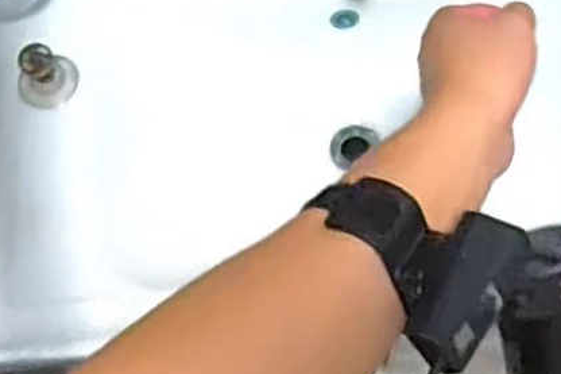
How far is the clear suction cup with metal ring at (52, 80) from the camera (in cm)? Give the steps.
Endpoints: (44, 44), (44, 110)
Physical size ≈ 6.8 cm
Size in the image = 110 - 44 = 66 px
Focal length ≈ 880 px
Distance from the camera = focal length · physical size / size in the image = 880 · 6.8 / 66 = 90.7 cm
